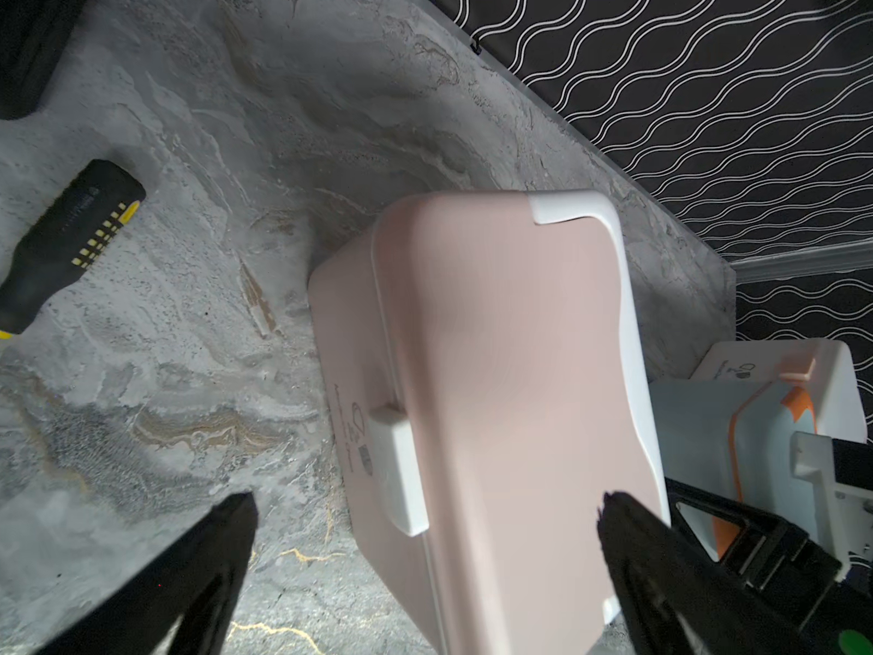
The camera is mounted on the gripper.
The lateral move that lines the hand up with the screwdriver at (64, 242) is 7.2 inches to the left.
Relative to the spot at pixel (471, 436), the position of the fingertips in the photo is lower.
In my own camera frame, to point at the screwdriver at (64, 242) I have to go up.
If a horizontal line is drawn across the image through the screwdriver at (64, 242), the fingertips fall below it.
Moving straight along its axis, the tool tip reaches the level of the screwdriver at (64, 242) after 4.5 inches.
